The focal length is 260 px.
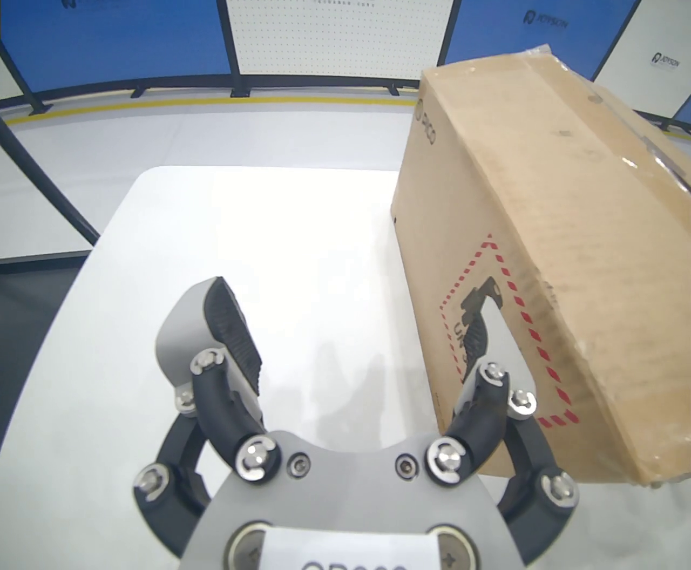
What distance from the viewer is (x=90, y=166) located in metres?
1.284

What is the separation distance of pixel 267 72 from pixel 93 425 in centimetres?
231.5

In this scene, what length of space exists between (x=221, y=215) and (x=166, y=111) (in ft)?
6.520

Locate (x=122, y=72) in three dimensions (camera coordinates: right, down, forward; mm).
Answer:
(-1538, -1429, 1570)

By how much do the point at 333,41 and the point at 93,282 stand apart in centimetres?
219.3

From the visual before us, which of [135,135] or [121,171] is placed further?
[135,135]

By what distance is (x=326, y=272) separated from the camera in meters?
0.296

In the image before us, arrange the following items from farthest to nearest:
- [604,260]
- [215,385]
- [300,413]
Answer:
[300,413] > [604,260] > [215,385]

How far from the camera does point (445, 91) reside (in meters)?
0.189

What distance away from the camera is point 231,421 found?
0.213 ft

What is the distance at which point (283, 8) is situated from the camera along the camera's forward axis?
148.8 centimetres

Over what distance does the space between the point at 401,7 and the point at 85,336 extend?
7.782ft

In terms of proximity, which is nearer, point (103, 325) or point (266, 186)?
point (103, 325)

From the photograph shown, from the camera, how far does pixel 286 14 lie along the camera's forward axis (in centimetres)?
151.9

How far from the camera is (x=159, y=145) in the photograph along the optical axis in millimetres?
1429

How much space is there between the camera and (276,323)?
0.841 ft

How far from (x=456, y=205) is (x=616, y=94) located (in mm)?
3544

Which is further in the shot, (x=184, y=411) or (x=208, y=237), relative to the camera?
(x=208, y=237)

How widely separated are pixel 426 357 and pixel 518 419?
17.0 cm

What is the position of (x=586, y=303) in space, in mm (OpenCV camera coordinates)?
(93, 7, 98)

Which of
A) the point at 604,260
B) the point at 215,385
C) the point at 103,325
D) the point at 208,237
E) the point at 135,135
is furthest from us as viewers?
the point at 135,135

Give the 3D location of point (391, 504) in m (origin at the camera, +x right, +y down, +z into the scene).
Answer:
(0.008, 0.045, 0.051)

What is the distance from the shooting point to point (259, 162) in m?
1.423
